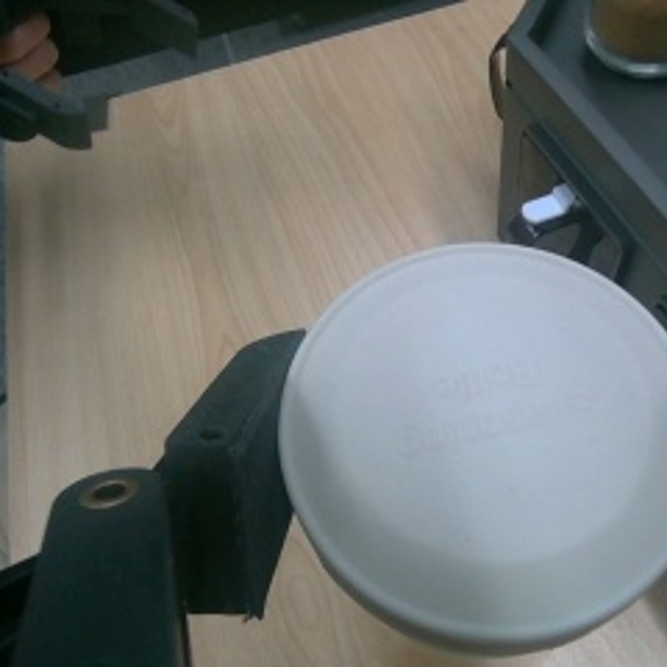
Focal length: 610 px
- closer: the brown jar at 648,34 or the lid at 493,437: The lid.
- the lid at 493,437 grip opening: 0.060 metres.
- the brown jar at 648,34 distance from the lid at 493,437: 0.283 metres.
